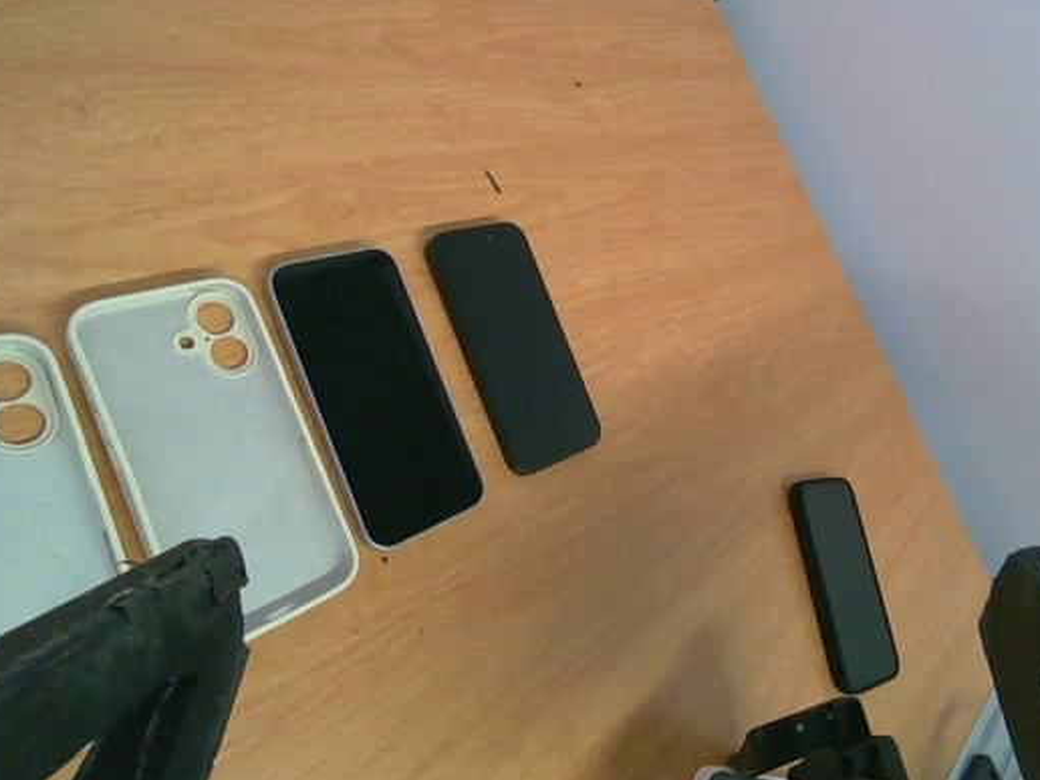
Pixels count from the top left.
Which way should the phone case at [206, 436] slide to get closer to the centre of the photo, right or left?
[a] right
[b] left
-> [a] right
Does a leftward nudge carry the dark phone at [861, 650] toward the centre or away from the centre of the image?
[a] away from the centre
[b] toward the centre
-> [b] toward the centre
Putting the dark phone at [861, 650] into the spot the black phone at [381, 402] currently occupies means moving it which way in the image, left or right?
[a] right
[b] left
-> [b] left
